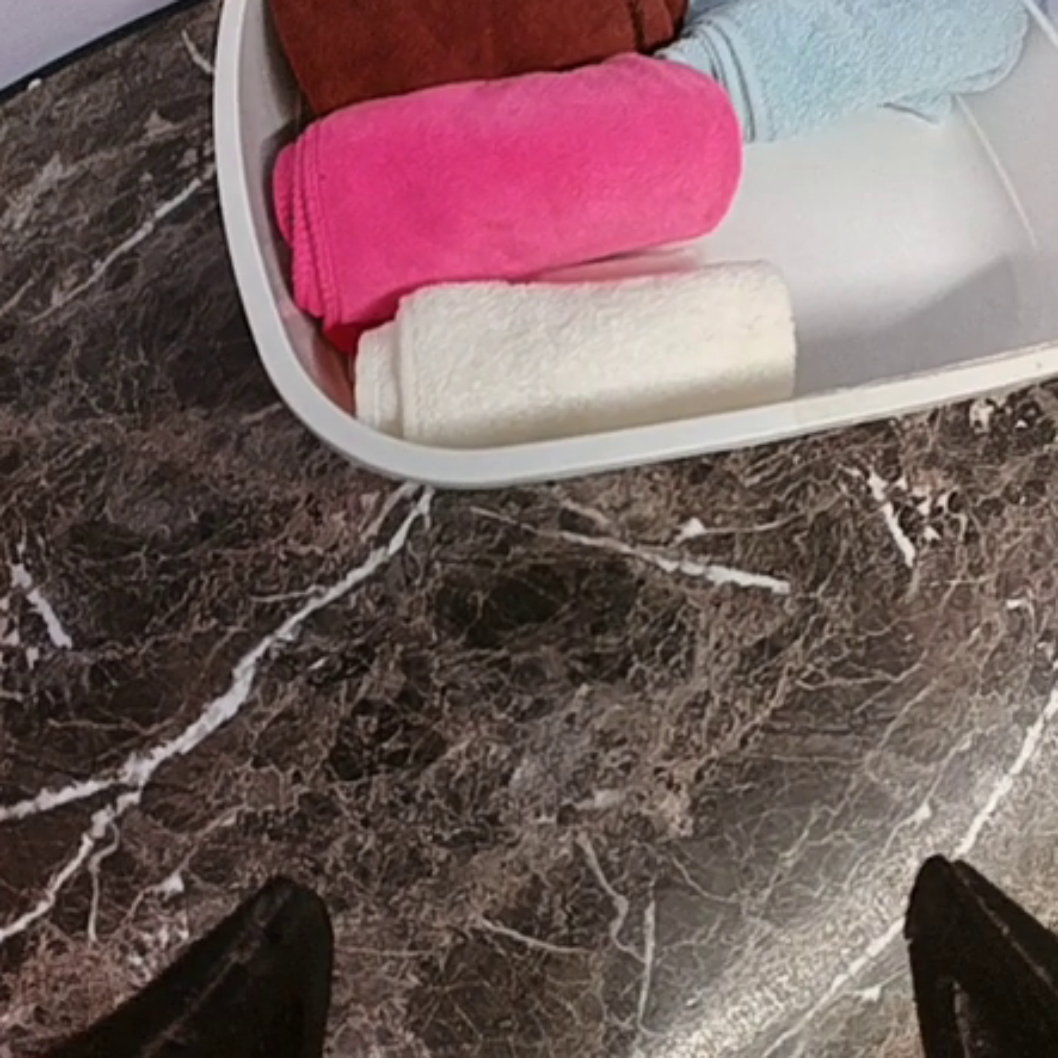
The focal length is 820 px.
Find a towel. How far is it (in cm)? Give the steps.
Pixel: (483, 364)
Edge pixels: (357, 373), (793, 343)
Span in pixels = √((793 − 357)² + (373 − 343)²) = 437 px
Actual span ≈ 13.4 cm
Depth = focal length × actual span / span in pixels = 820 × 13.4 / 437 = 25.1 cm
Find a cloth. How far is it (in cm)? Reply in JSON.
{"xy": [906, 29], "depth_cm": 29.7}
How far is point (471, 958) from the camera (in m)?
0.237
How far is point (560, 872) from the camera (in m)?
0.250
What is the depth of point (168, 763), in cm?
23.8
